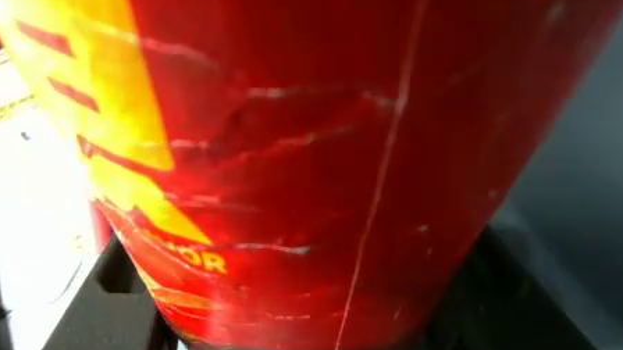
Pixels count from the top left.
At what distance from the camera does the surface at (554, 231) appear? (in inches)
It's about 7.4 inches away.
Estimate the distance from the camera to the surface at (544, 213). (in inches)
I'd say 7.5 inches.
camera to the surface at (602, 157) distance pls
(in inches)
8.1 inches or so.
What's the depth of the surface at (570, 259) in this frame? (in inches)
7.1 inches, roughly.
camera to the surface at (591, 149) distance pls
(in inches)
Estimated at 8.2 inches.
Could you estimate how far the surface at (537, 195) is from the camera? (in inches)
Roughly 7.8 inches.
Kindly provide the distance between the surface at (544, 213) and the surface at (570, 259). (in inches)
Estimated: 0.8 inches.
